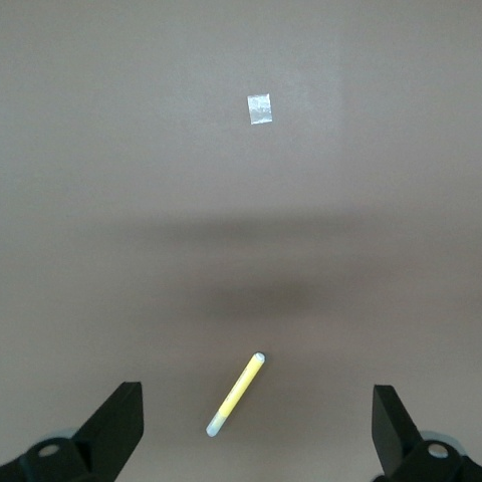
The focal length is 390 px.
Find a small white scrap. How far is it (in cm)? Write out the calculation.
Position in the image: (258, 102)
Endpoints: (258, 94), (261, 122)
Size in pixels = sqrt((261 - 258)^2 + (122 - 94)^2) = 28 px
True size ≈ 3.0 cm
Distance = focal length * true size / size in pixels = 390 * 3.0 / 28 = 41.8 cm
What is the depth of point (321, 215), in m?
0.457
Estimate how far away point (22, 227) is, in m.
0.446
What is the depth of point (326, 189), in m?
0.450
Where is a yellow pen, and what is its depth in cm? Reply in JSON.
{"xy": [252, 369], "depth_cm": 49.4}
